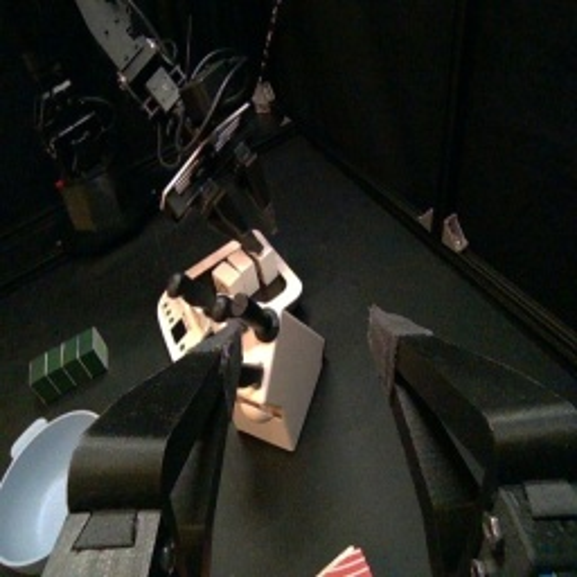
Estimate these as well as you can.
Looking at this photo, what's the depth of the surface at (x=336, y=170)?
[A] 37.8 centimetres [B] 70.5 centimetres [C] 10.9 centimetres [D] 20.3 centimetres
B
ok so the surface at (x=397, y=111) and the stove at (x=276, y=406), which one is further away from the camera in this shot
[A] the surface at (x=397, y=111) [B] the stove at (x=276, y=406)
A
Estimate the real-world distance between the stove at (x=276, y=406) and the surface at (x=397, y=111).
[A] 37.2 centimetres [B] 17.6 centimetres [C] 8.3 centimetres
A
